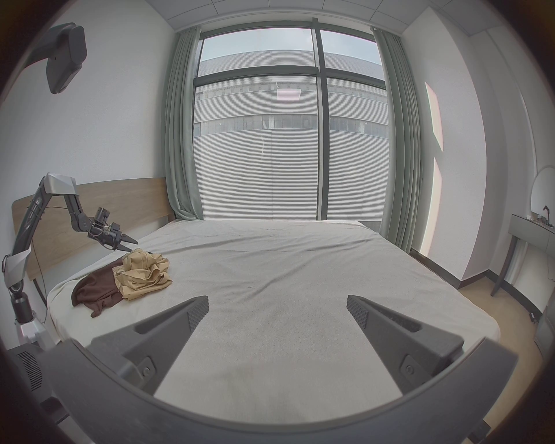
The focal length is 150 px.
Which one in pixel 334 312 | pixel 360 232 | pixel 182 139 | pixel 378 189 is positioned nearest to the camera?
pixel 334 312

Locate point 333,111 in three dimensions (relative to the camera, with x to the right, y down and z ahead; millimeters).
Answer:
(568, -1128, 1251)

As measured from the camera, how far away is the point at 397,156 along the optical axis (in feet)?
3.942

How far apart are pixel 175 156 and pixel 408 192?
2.457m

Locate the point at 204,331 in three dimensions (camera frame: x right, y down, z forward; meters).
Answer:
(-0.205, 0.309, 0.336)

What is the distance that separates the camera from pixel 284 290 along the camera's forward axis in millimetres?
518

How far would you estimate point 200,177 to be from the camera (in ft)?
4.994

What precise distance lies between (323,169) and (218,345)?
1488mm

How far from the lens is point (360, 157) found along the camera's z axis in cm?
135.1

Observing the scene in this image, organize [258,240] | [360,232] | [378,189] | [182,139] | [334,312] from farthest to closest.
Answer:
[378,189] → [182,139] → [360,232] → [258,240] → [334,312]

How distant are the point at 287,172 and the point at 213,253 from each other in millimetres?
1122

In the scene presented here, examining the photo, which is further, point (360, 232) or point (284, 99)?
point (284, 99)

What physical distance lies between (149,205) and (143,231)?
247mm

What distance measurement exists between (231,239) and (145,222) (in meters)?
0.869

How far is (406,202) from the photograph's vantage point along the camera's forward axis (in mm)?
1282

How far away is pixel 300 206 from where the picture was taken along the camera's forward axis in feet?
5.304

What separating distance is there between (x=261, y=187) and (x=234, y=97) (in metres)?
1.062

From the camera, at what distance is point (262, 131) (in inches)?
55.69

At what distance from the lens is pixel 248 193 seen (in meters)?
1.577

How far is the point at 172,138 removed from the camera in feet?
3.929

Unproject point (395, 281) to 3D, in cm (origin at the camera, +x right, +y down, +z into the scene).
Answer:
(49.8, 25.0, 50.2)

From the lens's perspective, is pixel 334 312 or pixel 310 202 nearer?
pixel 334 312
